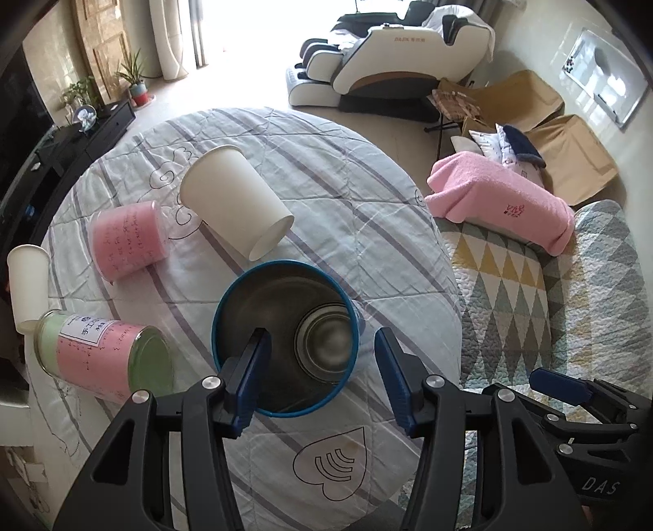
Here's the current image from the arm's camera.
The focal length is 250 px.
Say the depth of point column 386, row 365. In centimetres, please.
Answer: 9.9 centimetres.
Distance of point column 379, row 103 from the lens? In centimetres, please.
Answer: 142.0 centimetres.
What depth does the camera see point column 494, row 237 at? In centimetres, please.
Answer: 70.5 centimetres.
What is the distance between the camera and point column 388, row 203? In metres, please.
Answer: 0.264 metres.
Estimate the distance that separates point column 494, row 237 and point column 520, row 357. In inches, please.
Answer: 16.2 inches.
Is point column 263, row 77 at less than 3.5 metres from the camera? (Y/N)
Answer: Y.
